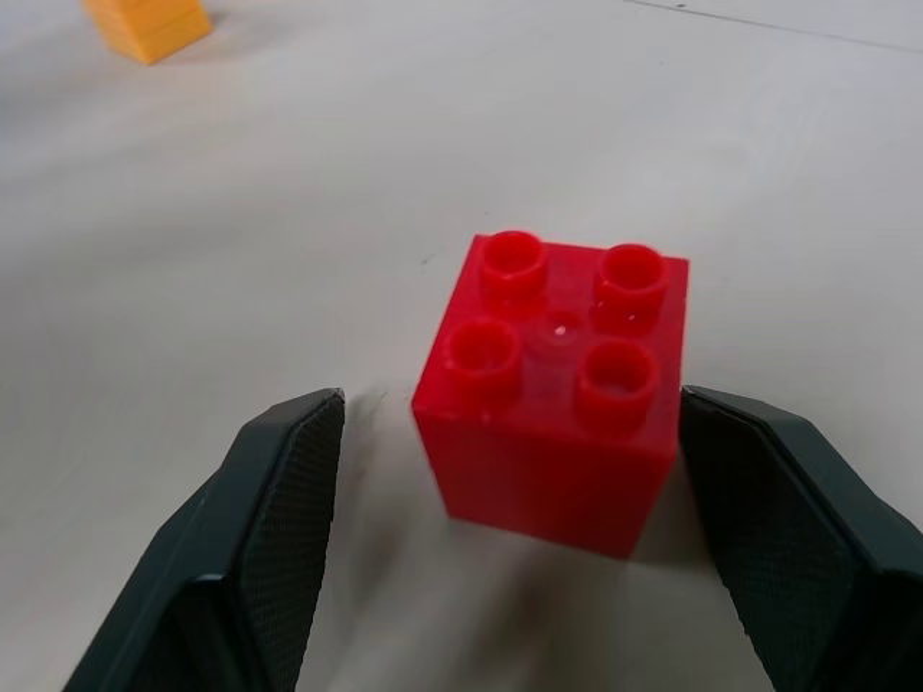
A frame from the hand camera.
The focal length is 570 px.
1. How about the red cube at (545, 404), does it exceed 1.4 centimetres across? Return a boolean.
true
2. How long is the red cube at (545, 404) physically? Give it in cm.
around 4.6 centimetres
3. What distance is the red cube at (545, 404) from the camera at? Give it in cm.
around 7.1 centimetres
